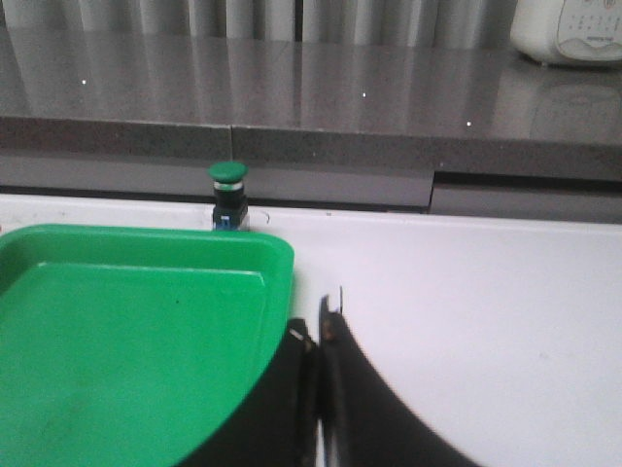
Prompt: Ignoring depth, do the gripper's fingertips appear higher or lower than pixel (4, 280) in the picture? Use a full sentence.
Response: In the picture, the gripper's fingertips appear lower than pixel (4, 280).

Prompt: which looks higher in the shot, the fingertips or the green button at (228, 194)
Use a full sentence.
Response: The green button at (228, 194) is higher in the shot.

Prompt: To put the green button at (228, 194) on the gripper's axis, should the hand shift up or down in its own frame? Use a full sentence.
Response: To aim directly at the green button at (228, 194), the end effector must shift, in its own frame, down.

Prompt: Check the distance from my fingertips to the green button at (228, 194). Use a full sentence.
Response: Distance from the claw tips to the green button at (228, 194) is estimated at 356 mm.

